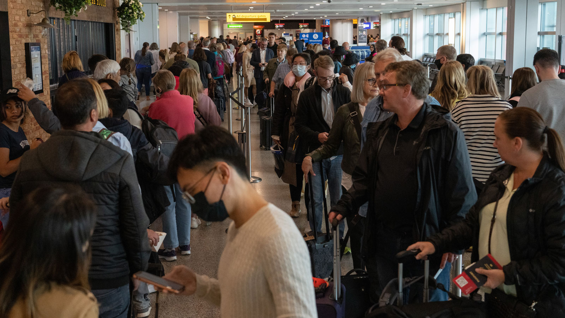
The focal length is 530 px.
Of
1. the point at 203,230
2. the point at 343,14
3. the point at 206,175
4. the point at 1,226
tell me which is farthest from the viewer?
the point at 343,14

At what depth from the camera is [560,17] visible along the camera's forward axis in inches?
588

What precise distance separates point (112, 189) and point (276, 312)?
1.18 m

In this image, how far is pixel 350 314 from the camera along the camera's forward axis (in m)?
2.95

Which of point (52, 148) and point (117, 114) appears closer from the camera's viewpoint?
point (52, 148)

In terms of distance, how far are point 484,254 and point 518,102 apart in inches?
115

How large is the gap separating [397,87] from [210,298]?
1.41m

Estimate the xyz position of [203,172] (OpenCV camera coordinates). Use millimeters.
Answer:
(-212, 36, 1433)

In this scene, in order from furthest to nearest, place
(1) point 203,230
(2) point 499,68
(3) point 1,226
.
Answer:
1. (2) point 499,68
2. (1) point 203,230
3. (3) point 1,226

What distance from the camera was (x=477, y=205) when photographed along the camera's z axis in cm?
232

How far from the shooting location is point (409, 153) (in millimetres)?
2494

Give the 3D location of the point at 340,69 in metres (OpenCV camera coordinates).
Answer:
(0.92, -1.42, 8.49)

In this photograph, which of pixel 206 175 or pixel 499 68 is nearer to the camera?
pixel 206 175

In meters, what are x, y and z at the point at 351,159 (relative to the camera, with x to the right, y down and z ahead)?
(0.50, 0.00, 3.88)

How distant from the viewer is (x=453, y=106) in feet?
14.5

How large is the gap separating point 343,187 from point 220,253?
1.37 m

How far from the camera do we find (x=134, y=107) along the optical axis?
14.1 ft

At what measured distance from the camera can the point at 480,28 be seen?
2361 centimetres

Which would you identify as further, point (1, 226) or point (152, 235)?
point (1, 226)

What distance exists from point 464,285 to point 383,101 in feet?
3.50

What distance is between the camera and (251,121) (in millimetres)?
13023

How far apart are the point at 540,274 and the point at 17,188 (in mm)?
2138

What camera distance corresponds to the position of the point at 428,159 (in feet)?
7.94
